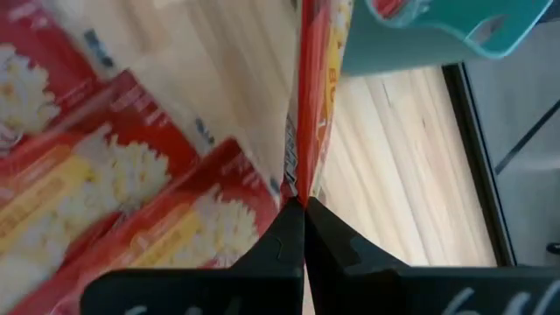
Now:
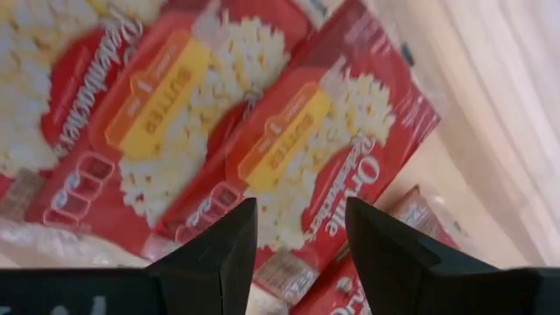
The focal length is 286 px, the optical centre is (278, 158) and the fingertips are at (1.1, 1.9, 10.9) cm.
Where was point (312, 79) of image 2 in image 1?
[187, 200]
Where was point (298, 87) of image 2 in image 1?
[173, 206]
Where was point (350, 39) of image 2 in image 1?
[226, 170]
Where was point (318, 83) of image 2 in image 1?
[192, 204]
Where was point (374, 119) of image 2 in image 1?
[240, 238]
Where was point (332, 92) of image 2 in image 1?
[203, 212]
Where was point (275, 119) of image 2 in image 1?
[144, 234]
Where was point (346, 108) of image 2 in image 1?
[215, 226]
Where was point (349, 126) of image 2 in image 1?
[216, 242]
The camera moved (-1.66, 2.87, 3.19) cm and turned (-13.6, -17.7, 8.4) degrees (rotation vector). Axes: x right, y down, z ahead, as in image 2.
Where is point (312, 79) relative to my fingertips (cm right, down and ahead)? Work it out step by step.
Match in image 1: (187, 200)
Lens distortion: small
With the camera's turn undone = (187, 200) rotated by (13.6, 17.7, -8.4) degrees = (281, 137)
Shift in y = 137 − 79 = 58 px
Pixels from centre = 137 − 158 = -21 px
Depth = (focal length × move down − pixels from centre × move ahead) ÷ shift = (286 × 2.87 − (-21) × 3.19) ÷ 58 = (820.82 − (-66.99)) ÷ 58 = 887.81 ÷ 58 = 15.3 cm
Right of the camera = (x − centre x) × depth ÷ focal length = (312 − 278) × 15.3 ÷ 286 = 1.8 cm
Down from the camera = (y − centre y) × depth ÷ focal length = (79 − 158) × 15.3 ÷ 286 = -4.2 cm
Offset = (right, down, depth) − fingertips = (1.8, -4.2, 15.3) − (1.1, 1.9, 10.9) = (0.7, -6.1, 4.4) cm
If I closed now, would that point be between the fingertips? no
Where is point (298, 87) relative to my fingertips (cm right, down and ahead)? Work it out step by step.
Match in image 1: (173, 206)
Lens distortion: small
With the camera's turn undone = (173, 206) rotated by (13.6, 17.7, -8.4) degrees = (269, 144)
Shift in y = 144 − 87 = 57 px
Pixels from centre = 144 − 158 = -14 px
Depth = (focal length × move down − pixels from centre × move ahead) ÷ shift = (286 × 2.87 − (-14) × 3.19) ÷ 57 = (820.82 − (-44.66)) ÷ 57 = 865.48 ÷ 57 = 15.2 cm
Right of the camera = (x − centre x) × depth ÷ focal length = (298 − 278) × 15.2 ÷ 286 = 1.1 cm
Down from the camera = (y − centre y) × depth ÷ focal length = (87 − 158) × 15.2 ÷ 286 = -3.8 cm
Offset = (right, down, depth) − fingertips = (1.1, -3.8, 15.2) − (1.1, 1.9, 10.9) = (0.0, -5.7, 4.3) cm
If I closed now, would that point be between the fingertips? no
